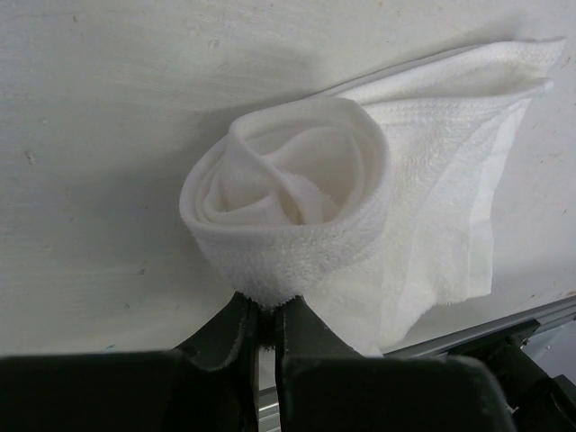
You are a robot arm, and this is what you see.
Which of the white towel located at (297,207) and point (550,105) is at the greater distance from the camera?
point (550,105)
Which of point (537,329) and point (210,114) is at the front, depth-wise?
point (210,114)
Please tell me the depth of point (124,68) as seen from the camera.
about 4.1 inches
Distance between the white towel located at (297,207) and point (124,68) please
about 2.8 inches
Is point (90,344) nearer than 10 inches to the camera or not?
yes
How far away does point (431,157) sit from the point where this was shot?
about 6.9 inches
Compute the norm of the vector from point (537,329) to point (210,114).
about 24.4 inches
